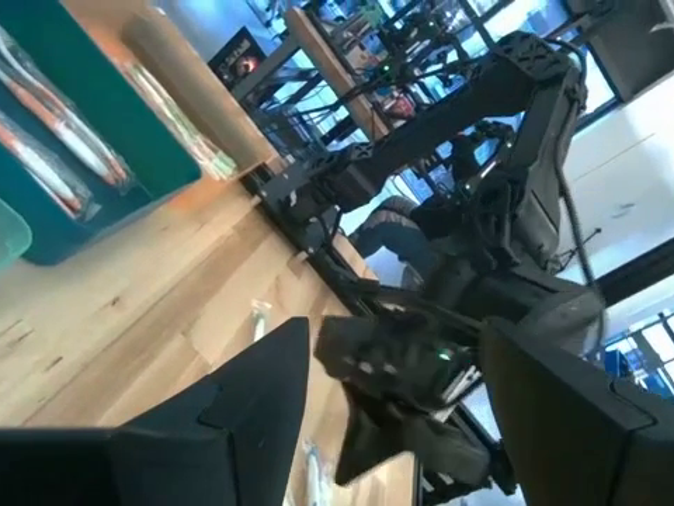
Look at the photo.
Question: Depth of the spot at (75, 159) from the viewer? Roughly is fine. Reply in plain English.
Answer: The camera is separated from the spot at (75, 159) by 44 cm.

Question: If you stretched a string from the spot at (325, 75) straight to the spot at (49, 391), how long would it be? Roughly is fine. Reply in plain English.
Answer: In the real scene, the spot at (325, 75) and the spot at (49, 391) are separated by 168 cm, point to point.

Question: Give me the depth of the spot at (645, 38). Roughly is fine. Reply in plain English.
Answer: The distance from the camera to the spot at (645, 38) is 380 cm.

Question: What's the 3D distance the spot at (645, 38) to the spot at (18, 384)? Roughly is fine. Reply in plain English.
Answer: The Euclidean distance from the spot at (645, 38) to the spot at (18, 384) measures 494 cm.

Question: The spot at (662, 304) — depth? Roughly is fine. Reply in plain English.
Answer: From the lens, the spot at (662, 304) is about 417 cm away.

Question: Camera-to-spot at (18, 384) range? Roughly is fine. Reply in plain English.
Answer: The photo places the spot at (18, 384) at a depth of 30 cm.

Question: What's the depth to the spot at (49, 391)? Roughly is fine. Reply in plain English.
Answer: The distance from the camera to the spot at (49, 391) is 31 cm.

